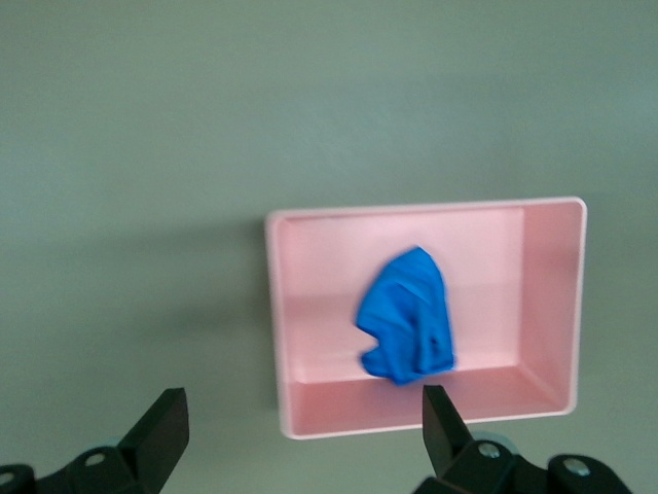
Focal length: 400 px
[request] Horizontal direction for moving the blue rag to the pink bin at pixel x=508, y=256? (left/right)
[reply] right
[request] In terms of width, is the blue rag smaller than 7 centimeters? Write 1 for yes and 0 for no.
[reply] 0
